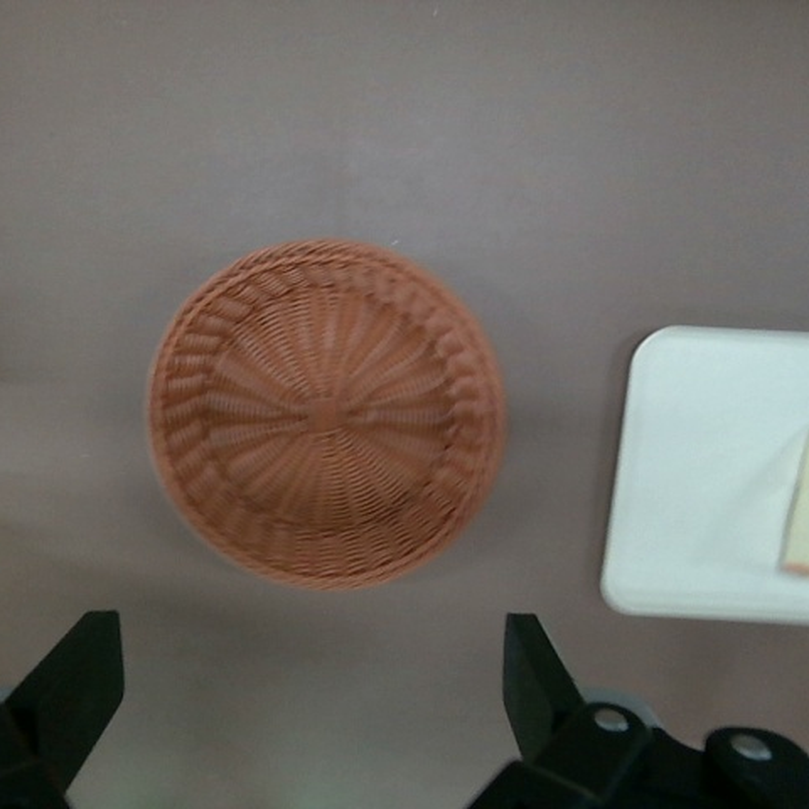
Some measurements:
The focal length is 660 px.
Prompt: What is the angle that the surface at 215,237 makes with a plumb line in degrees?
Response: 90 deg.

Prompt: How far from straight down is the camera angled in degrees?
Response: 11 deg.

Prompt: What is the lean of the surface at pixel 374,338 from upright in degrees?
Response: 89 deg.

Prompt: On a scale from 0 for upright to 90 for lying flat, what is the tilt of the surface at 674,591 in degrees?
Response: 87 deg.

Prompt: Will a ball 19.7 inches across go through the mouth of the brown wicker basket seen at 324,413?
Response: No.

